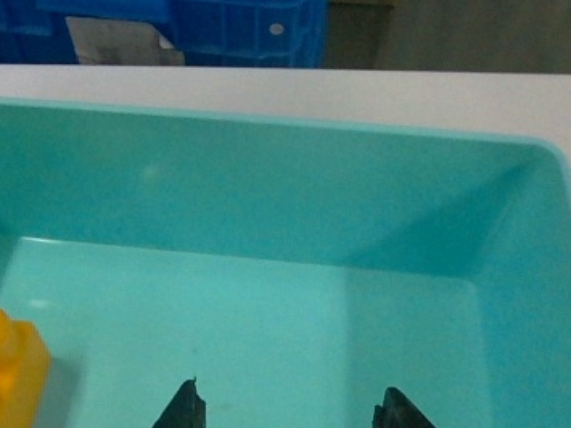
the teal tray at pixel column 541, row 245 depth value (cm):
28.2
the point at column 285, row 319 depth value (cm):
33.2
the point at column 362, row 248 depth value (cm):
34.0
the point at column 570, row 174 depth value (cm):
27.2
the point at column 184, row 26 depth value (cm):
50.6
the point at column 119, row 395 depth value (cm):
30.0
